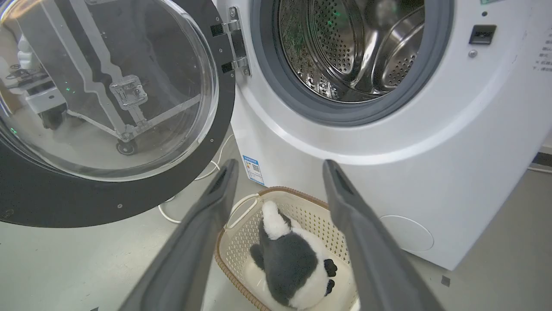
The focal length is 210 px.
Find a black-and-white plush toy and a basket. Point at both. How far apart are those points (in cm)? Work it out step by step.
Black-and-white plush toy: at (290, 253), depth ≈ 43.5 cm
Basket: at (303, 207), depth ≈ 52.9 cm
Gap in the image plane ≈ 8.0 cm
Depth gap = 52.9 - 43.5 = 9.4 cm
Total distance = √(gap in the image plane² + depth gap²) = √(8.0² + 9.4²) = 12.3 cm
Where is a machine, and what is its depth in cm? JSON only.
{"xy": [340, 69], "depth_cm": 71.7}
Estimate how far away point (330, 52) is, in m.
0.678
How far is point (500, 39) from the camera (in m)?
0.225
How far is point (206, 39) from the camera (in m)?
0.418
